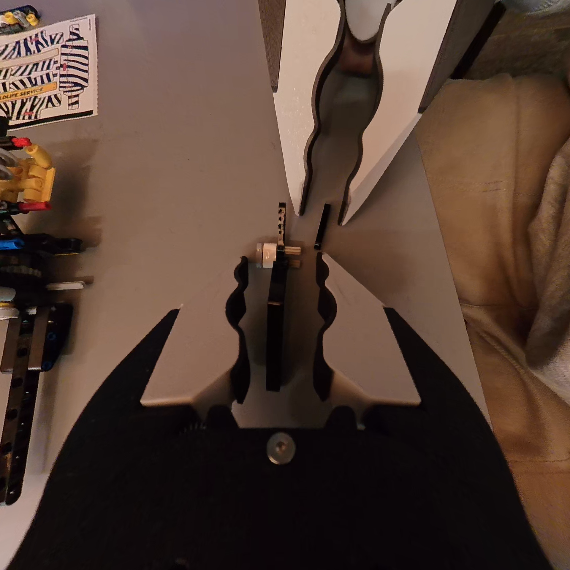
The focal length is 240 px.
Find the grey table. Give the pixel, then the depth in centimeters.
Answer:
(185, 154), 17.5 centimeters

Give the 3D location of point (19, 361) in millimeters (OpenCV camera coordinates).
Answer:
(-149, 43, 134)

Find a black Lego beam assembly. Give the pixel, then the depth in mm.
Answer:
[276, 327], 126 mm

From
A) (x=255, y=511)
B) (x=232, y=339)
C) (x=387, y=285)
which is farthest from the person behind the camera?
(x=387, y=285)

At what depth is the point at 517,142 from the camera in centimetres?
19.4

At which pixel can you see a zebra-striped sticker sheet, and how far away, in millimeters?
(46,68), 200 millimeters

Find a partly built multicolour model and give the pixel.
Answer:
[28,246]

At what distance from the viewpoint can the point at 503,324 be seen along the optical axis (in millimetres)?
193

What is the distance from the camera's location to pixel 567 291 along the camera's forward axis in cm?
14.1

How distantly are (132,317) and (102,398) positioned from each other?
0.102m

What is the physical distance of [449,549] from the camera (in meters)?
0.038

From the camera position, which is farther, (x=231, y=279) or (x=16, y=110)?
(x=16, y=110)

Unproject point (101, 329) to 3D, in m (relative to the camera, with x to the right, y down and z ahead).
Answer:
(-0.116, 0.028, 0.151)

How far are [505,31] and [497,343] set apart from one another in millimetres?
1569

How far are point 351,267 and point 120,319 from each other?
150 millimetres

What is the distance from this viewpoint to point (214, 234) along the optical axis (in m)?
0.161

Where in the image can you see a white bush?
[265,255]

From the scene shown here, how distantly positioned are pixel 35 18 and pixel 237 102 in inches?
8.22

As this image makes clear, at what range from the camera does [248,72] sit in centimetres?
18.8

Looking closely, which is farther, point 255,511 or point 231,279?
point 231,279

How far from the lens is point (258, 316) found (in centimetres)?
14.7

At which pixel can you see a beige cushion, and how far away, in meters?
[493, 216], 0.192 meters

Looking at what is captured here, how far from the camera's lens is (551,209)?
6.42 inches
